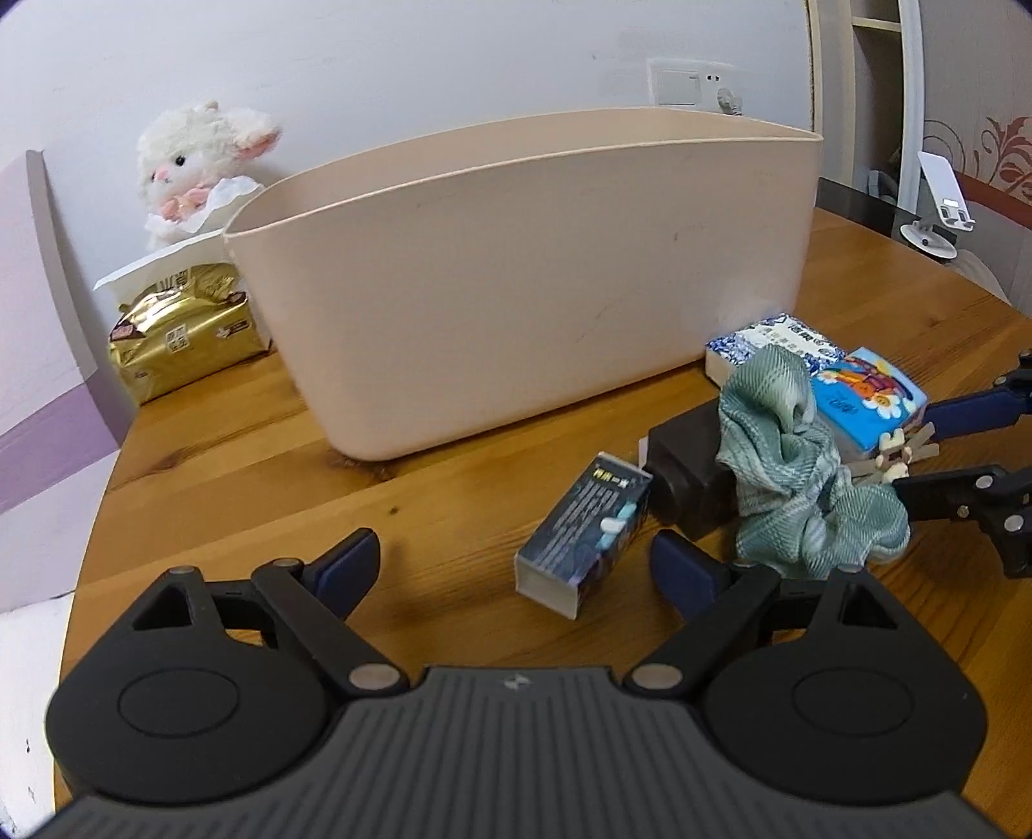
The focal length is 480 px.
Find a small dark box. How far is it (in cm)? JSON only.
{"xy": [580, 535], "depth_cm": 14.4}
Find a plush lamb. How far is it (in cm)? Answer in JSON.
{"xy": [193, 161], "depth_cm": 31.9}
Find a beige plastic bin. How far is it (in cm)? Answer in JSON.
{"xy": [516, 277], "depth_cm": 16.6}
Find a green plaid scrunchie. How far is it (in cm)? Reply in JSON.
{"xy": [800, 465], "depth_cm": 12.1}
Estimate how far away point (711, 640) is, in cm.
6.8
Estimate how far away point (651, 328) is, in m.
0.205
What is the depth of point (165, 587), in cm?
7.5
